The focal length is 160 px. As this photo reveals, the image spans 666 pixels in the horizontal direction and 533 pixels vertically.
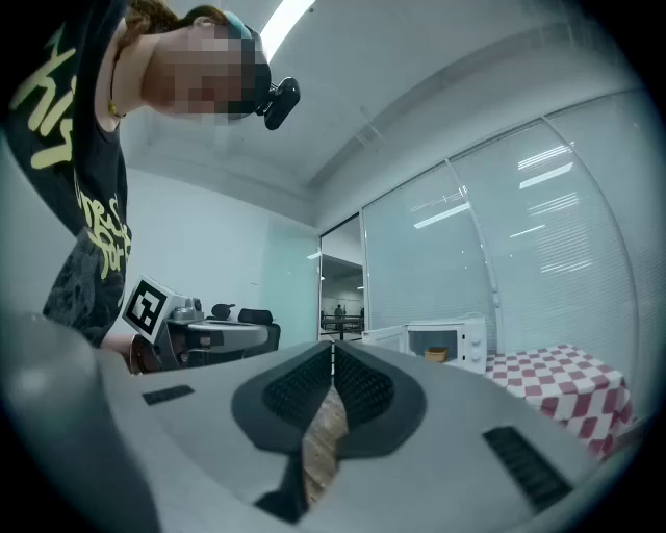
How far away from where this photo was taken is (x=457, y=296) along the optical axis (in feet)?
3.115

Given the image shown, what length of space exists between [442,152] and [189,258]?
2.939 meters

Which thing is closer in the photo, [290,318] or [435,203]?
[435,203]

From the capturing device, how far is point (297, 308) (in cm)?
211.6

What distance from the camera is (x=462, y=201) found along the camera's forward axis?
0.996 meters

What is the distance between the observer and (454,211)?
1048 mm

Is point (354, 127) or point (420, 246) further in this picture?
point (354, 127)

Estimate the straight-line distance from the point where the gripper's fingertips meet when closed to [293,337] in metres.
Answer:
2.134

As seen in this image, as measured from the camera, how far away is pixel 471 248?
3.002 ft

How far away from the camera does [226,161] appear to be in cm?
196.7

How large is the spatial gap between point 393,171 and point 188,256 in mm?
2604

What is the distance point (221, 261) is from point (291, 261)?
0.956m

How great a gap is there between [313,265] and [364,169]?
1.658 m

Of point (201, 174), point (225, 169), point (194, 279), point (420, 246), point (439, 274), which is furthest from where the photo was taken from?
point (225, 169)

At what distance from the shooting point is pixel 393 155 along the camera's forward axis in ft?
5.360

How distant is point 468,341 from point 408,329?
13.57 inches

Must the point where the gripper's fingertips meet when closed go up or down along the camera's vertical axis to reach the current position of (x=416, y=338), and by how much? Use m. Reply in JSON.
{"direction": "down", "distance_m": 0.441}

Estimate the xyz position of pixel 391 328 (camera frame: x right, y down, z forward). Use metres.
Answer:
(0.322, 0.321, 0.758)

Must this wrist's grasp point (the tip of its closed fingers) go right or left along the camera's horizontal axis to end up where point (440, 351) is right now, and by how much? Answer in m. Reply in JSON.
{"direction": "right", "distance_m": 0.645}

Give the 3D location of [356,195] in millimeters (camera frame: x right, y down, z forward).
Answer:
(369, -1012, 2073)

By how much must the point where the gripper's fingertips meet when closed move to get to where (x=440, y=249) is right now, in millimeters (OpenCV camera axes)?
(901, -197, 1005)

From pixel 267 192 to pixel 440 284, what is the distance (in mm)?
2627

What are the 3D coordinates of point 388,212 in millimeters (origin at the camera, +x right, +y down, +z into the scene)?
(636, -590, 1595)

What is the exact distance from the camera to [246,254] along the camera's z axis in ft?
6.194

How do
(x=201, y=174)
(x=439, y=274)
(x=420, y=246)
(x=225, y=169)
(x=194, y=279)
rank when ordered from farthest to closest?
1. (x=225, y=169)
2. (x=201, y=174)
3. (x=194, y=279)
4. (x=420, y=246)
5. (x=439, y=274)

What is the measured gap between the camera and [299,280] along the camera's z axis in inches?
88.52
